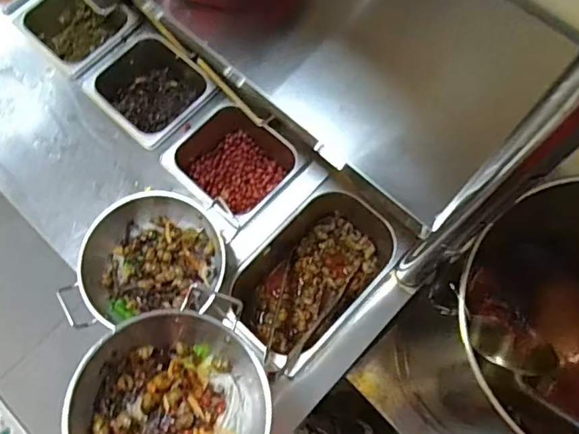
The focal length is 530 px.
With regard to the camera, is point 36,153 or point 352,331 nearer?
point 352,331

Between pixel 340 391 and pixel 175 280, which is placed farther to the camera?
pixel 340 391

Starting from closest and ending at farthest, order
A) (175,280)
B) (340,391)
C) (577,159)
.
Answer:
(175,280)
(577,159)
(340,391)

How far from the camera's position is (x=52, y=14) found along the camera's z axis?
919 millimetres

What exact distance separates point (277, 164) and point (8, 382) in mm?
1074

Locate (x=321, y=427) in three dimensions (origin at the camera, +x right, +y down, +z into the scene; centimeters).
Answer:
(7.8, 52.6, 133.8)

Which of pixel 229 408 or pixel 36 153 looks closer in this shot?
pixel 229 408

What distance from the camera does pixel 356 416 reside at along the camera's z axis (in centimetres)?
133.7

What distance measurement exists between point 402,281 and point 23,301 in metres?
1.162

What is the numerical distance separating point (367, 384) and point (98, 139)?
0.688m

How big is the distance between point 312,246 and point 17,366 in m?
1.050

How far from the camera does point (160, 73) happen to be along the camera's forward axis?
0.926m

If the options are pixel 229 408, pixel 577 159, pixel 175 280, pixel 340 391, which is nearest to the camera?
pixel 229 408

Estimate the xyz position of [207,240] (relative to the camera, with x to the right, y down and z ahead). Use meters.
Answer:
(-0.111, 0.033, 0.719)

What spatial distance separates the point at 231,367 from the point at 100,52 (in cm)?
58.1

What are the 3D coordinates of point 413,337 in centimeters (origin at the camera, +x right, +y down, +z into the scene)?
(22.4, 22.0, 98.4)

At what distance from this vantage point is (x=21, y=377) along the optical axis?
4.612 feet

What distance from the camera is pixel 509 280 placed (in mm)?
959

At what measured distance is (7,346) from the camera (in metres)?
1.434

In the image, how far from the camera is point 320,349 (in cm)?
69.9

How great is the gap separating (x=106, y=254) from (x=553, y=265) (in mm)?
714

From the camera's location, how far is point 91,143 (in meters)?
0.795

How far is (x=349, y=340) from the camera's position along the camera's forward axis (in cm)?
71.2
